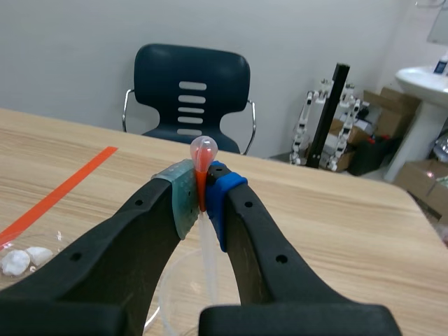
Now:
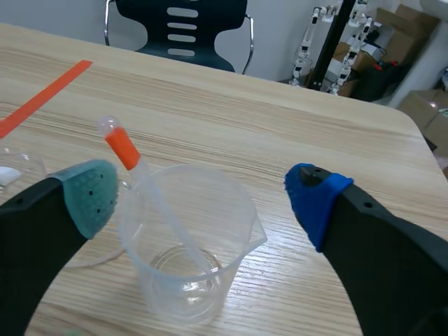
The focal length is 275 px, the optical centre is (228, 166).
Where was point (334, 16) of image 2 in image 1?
[326, 99]
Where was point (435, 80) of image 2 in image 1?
[427, 151]
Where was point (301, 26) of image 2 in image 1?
[297, 105]
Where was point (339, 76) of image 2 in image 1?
[337, 149]
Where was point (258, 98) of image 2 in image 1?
[265, 178]
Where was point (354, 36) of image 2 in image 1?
[346, 113]
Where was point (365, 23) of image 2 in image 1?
[354, 104]
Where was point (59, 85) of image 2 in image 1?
[88, 169]
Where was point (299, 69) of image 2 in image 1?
[299, 144]
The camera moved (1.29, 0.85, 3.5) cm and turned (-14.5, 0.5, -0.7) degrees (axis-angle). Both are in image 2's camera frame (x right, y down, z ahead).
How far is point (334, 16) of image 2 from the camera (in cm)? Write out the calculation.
Match in image 1: (326, 99)
Lens distortion: small
Without the rotation = (326, 99) rotated by (14.5, -0.5, 0.7) degrees = (334, 20)
Shift in y = 20 - 16 = 4 px, too small to triangulate
Estimated depth: about 144.0 cm
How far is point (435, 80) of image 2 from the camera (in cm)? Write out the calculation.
Match in image 1: (427, 151)
Lens distortion: small
Without the rotation = (427, 151) rotated by (14.5, -0.5, 0.7) degrees = (433, 82)
Shift in x = 433 - 435 = -2 px, too small to triangulate
Estimated depth: about 171.5 cm
